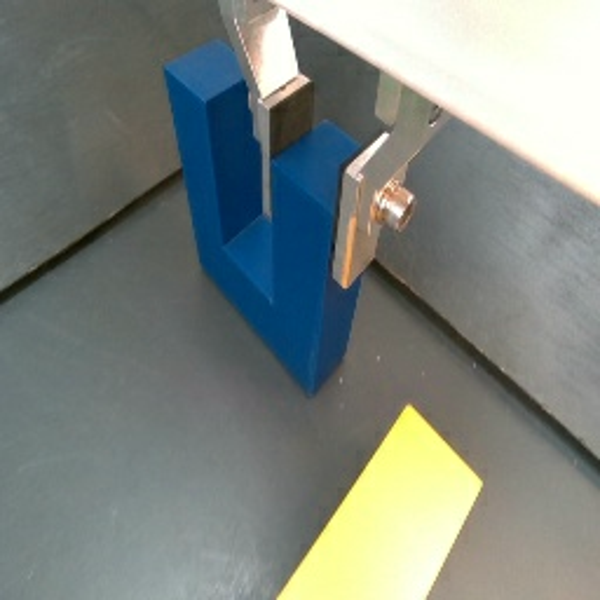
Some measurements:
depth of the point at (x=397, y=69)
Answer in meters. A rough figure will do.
about 0.08 meters
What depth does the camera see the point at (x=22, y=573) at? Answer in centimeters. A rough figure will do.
about 16 centimeters
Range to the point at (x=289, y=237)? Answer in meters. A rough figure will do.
about 0.16 meters
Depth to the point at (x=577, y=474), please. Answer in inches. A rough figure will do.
about 7 inches
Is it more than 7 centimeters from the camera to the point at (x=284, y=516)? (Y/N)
Y
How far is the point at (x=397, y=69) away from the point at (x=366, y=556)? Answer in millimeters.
about 122 millimeters
